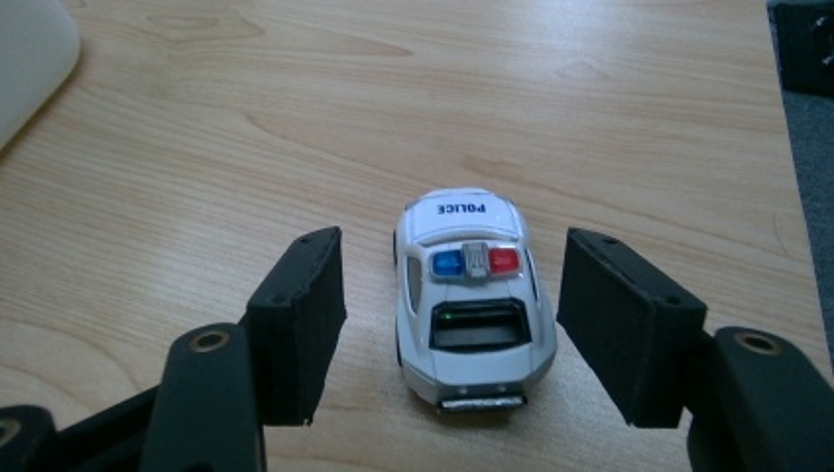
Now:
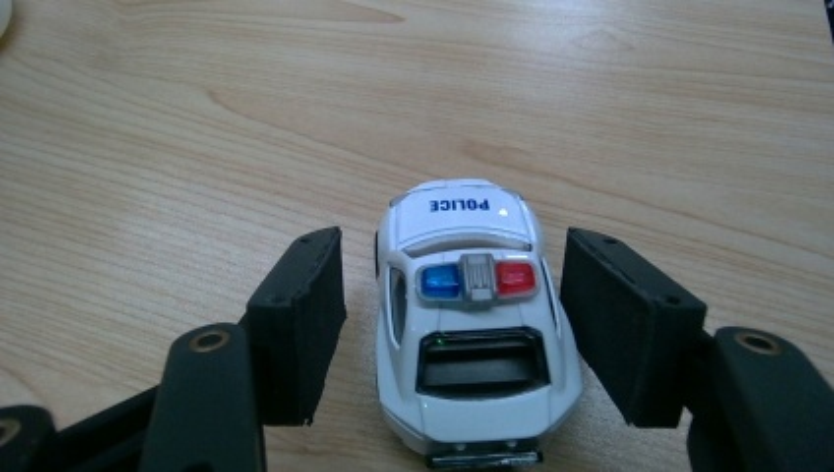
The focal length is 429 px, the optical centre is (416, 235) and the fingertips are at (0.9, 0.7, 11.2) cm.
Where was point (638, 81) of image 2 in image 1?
[612, 105]
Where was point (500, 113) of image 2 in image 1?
[495, 133]
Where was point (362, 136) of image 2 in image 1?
[379, 153]
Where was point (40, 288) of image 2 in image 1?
[116, 279]
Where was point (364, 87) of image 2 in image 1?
[380, 111]
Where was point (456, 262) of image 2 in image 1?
[459, 249]
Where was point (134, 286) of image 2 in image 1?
[193, 277]
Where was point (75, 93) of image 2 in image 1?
[135, 118]
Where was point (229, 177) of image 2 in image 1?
[268, 188]
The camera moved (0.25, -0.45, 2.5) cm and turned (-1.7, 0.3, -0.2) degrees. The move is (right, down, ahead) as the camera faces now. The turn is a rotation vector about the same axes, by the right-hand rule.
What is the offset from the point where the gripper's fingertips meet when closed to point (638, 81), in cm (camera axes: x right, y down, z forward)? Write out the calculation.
Same point in image 1: (612, 105)
Lens distortion: small
With the camera's turn undone = (612, 105) rotated by (1.7, -0.3, 0.2) degrees = (612, 92)
Shift in x = 612 - 638 = -26 px
Pixels from centre = 612 - 416 = 196 px
Depth = (focal length * move right - pixels from centre * move ahead) / shift = (429 * 0.25 - 196 * 2.5) / (-26) = (107.25 - 490) / (-26) = -382.75 / (-26) = 14.7 cm
Right of the camera = (x - centre x) * depth / focal length = (638 - 416) * 14.7 / 429 = 7.6 cm
Down from the camera = (y - centre y) * depth / focal length = (81 - 235) * 14.7 / 429 = -5.3 cm
From the fingertips = (right, down, depth) - fingertips = (7.6, -5.3, 14.7) - (0.9, 0.7, 11.2) = (6.7, -6.0, 3.5) cm
Between the fingers? no
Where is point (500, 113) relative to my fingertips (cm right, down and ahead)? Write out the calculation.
Same point in image 1: (495, 133)
Lens distortion: small
With the camera's turn undone = (495, 133) rotated by (1.7, -0.3, 0.2) degrees = (494, 120)
Shift in y = 120 - 113 = 7 px, too small to triangulate
Depth by eye ≈ 14.0 cm
Right of the camera = (x - centre x) * depth / focal length = (500 - 416) * 14.0 / 429 = 2.7 cm
Down from the camera = (y - centre y) * depth / focal length = (113 - 235) * 14.0 / 429 = -4.0 cm
From the fingertips = (right, down, depth) - fingertips = (2.7, -4.0, 14.0) - (0.9, 0.7, 11.2) = (1.8, -4.7, 2.8) cm
Between the fingers? no
